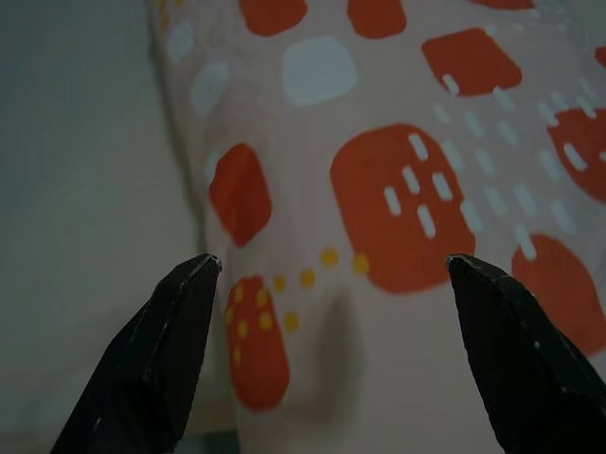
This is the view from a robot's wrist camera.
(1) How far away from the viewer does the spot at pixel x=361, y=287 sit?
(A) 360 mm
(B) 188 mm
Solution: B
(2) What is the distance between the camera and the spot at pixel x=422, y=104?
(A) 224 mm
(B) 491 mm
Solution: A
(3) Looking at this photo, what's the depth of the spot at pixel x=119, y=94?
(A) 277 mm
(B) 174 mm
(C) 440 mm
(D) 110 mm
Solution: C
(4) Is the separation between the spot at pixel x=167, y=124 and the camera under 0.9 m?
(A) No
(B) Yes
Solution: B
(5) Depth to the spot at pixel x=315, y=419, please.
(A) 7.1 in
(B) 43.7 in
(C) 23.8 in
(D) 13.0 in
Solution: A
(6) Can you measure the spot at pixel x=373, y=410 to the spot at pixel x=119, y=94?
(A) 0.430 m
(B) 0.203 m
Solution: A
